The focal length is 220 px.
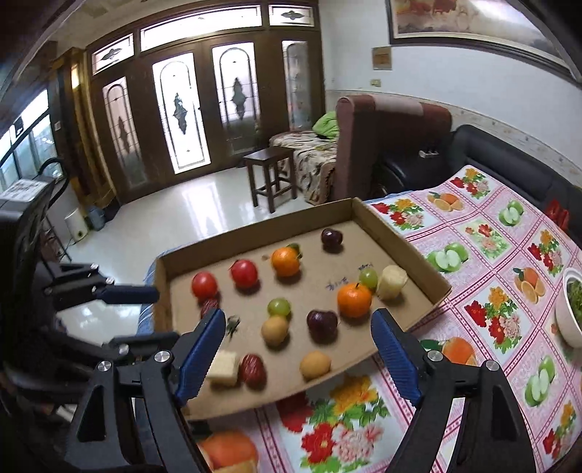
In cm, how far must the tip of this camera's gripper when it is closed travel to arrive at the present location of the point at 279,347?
9.3

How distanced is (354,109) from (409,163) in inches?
18.68

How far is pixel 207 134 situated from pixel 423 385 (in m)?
3.115

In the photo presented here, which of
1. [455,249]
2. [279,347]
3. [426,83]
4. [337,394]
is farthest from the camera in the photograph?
[426,83]

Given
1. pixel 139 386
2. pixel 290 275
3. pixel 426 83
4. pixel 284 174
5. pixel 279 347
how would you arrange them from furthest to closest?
pixel 284 174, pixel 426 83, pixel 290 275, pixel 279 347, pixel 139 386

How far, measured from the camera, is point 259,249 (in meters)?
0.309

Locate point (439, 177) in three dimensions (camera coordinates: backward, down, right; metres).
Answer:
(-1.182, -0.475, 0.919)

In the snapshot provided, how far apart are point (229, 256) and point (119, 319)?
56.62 inches

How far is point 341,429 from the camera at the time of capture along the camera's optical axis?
0.143 meters

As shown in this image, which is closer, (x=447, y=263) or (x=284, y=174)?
(x=447, y=263)

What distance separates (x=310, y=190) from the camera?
1865mm

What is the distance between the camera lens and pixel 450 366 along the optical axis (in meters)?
0.062

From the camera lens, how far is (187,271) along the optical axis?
279 mm

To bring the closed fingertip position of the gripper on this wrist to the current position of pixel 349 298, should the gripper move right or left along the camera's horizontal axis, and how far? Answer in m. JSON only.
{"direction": "right", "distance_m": 0.050}

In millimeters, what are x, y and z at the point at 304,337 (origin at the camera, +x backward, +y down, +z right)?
(-208, 85, 7)

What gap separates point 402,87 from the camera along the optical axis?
5.148 ft

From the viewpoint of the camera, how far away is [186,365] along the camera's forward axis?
6.8 centimetres

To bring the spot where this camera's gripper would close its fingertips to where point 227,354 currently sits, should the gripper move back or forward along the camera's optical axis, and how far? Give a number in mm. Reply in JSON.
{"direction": "forward", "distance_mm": 43}

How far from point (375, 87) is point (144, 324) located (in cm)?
273.1

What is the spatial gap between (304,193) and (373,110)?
1030mm

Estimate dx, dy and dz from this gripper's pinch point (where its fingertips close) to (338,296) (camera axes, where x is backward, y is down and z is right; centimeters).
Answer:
(-9.1, 1.0, 4.1)

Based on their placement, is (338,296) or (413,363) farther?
(338,296)

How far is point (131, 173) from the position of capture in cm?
227.2

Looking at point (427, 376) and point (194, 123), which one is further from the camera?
point (194, 123)

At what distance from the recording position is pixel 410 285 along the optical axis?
0.249 metres

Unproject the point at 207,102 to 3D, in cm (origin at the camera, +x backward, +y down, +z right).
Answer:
(-219.0, -184.5, -112.5)

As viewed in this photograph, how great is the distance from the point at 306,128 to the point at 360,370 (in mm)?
3297
